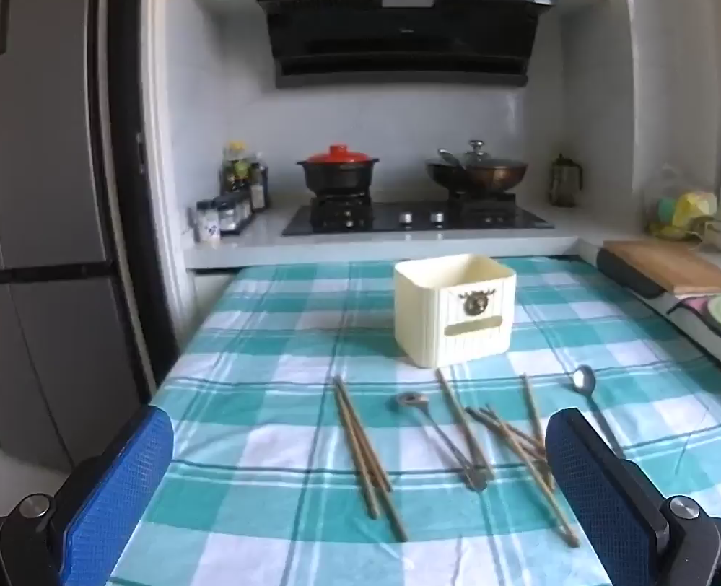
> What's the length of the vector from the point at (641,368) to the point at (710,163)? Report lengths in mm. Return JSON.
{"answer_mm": 808}
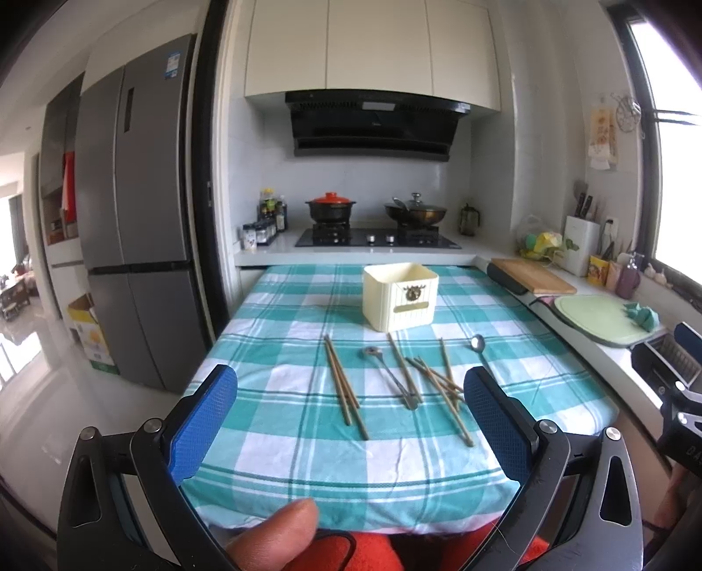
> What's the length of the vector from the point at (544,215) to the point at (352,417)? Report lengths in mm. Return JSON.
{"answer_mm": 1277}
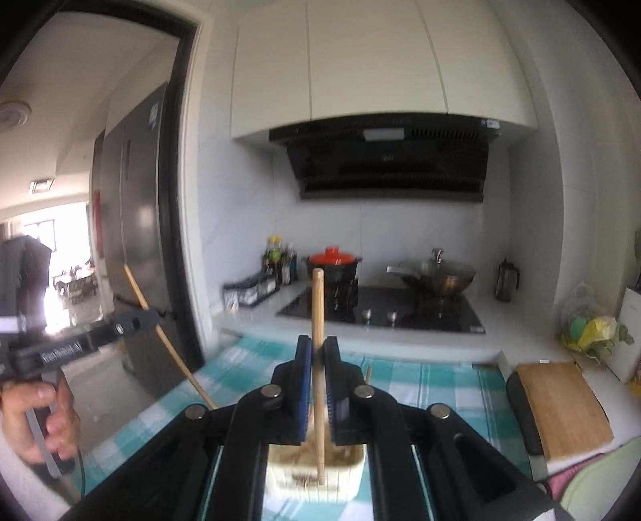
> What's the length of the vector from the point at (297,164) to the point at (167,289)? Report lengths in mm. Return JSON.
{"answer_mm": 800}
